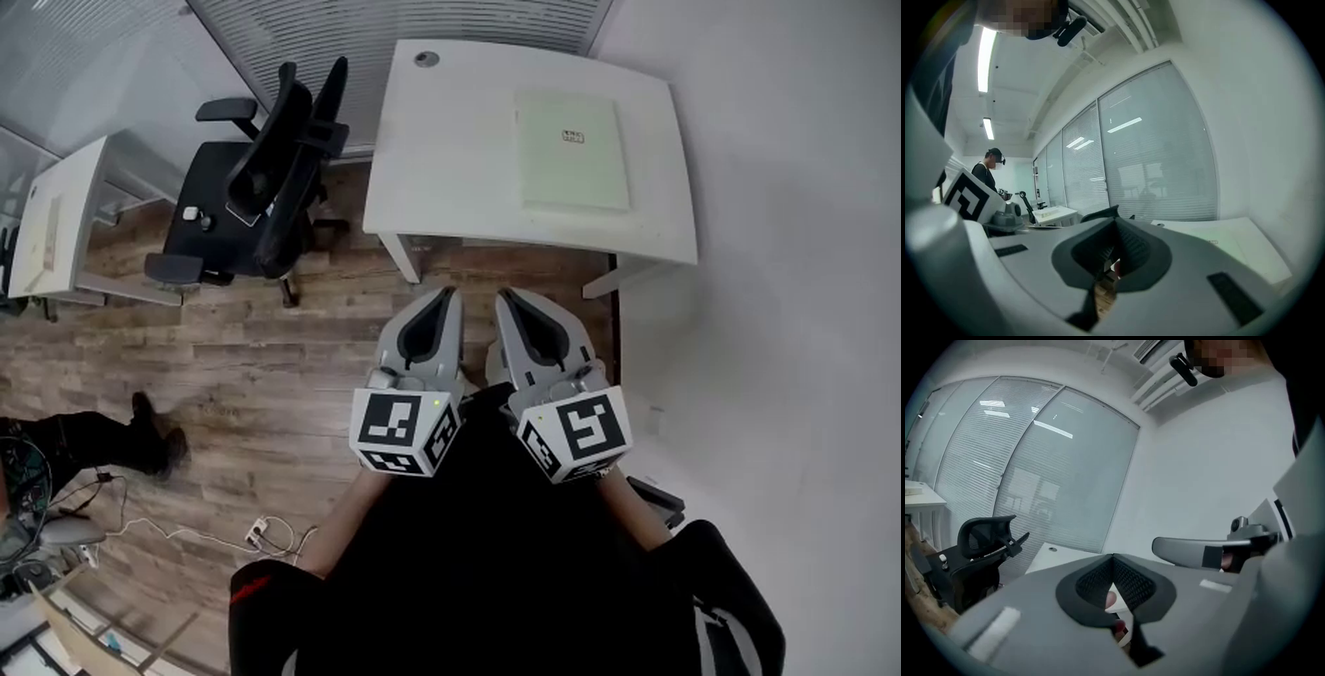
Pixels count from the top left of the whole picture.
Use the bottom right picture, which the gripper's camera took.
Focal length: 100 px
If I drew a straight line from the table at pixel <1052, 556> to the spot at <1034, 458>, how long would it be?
approx. 76.9 centimeters
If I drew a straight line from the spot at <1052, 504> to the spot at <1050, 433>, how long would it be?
approx. 61.4 centimeters
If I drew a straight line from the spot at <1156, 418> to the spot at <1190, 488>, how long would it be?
approx. 136.7 centimeters
